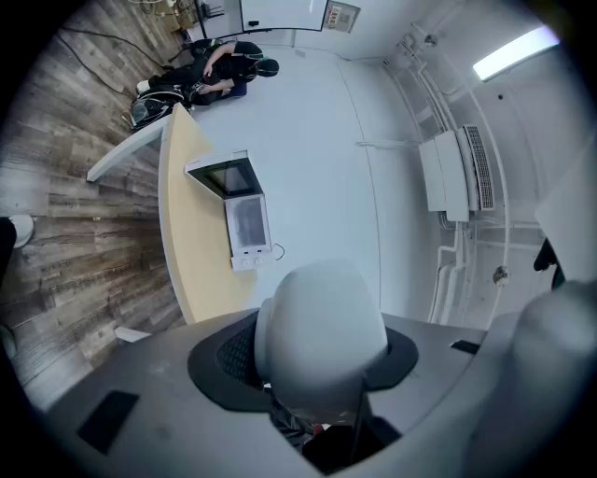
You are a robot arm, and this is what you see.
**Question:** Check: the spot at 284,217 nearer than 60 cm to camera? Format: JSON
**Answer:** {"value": false}

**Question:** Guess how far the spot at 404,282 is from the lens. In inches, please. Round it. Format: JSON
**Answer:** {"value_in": 61}

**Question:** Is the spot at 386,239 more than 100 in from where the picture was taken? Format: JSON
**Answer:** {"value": false}

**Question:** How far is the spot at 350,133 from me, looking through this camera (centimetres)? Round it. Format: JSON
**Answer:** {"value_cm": 125}

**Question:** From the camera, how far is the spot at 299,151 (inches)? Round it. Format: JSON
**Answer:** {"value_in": 48}

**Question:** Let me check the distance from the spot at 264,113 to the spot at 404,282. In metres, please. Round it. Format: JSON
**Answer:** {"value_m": 2.55}

